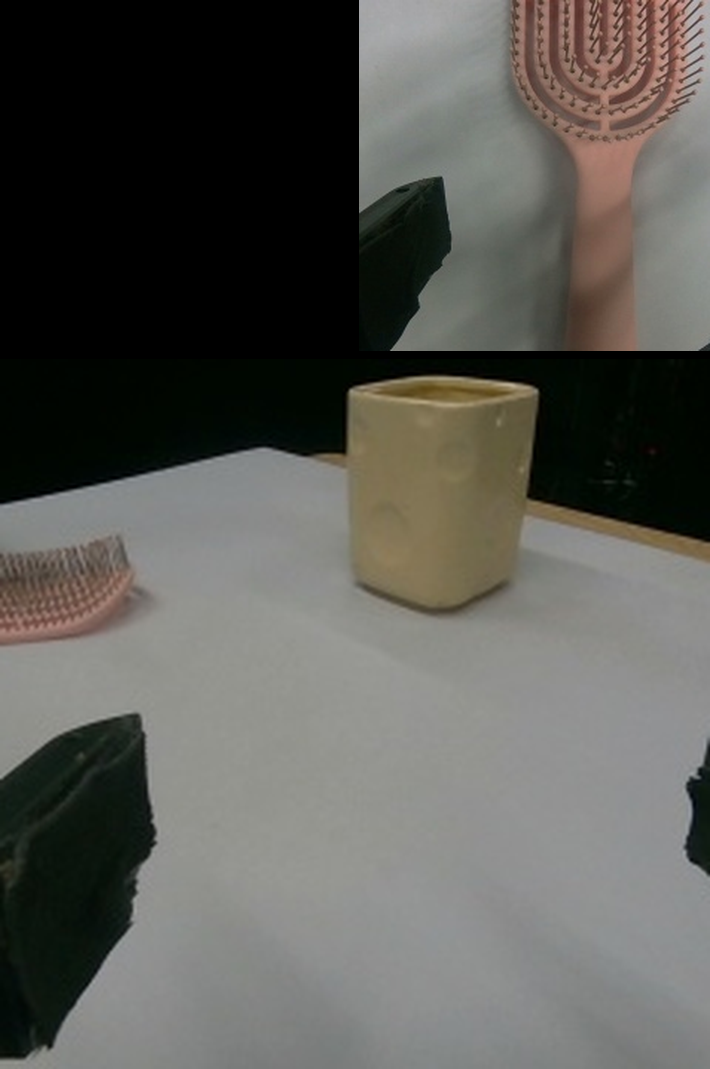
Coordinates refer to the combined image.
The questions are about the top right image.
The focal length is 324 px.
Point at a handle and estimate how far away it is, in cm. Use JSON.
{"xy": [603, 223], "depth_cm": 11.9}
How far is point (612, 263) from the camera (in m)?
0.12
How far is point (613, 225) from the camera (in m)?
0.12
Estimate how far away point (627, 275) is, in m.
0.12
